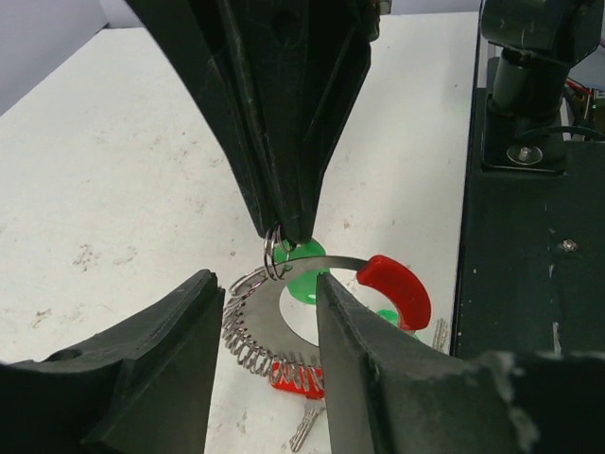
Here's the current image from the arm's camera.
> From where this photo was taken, how far away is the spot at (527, 237), in cm? Round it. Spell it out.
Thirty-four centimetres
> How much more depth does the spot at (567, 160) have than the spot at (467, 292), in cm? Round it. Spell it out.
Seven centimetres
> The spot at (77, 101) is how far from the camera, in cm? Round it. Spell it out.
Sixty-three centimetres
> What distance separates the spot at (289, 35) from the camera, in cm? Round it. Spell it out.
Eleven centimetres
> I'm checking: the spot at (250, 237) further than 20 centimetres from the camera?
Yes
> Work out how far the spot at (77, 101) is from the spot at (567, 160). Give it in cm. Round it. Spell it out.
Sixty-six centimetres
